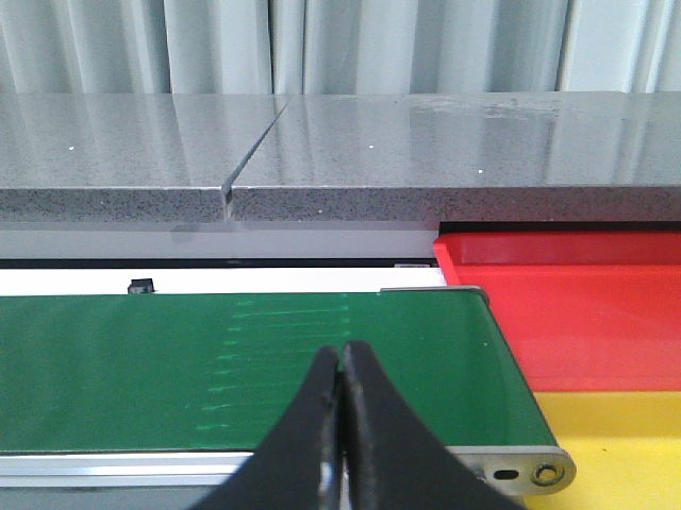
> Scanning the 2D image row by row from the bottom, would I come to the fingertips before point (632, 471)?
no
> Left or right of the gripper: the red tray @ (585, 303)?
right
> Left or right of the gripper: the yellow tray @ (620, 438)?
right
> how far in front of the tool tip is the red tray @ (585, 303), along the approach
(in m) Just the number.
0.334
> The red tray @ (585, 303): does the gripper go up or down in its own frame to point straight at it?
down
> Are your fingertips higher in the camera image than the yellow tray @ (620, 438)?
yes
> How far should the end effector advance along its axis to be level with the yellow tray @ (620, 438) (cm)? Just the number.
16.4
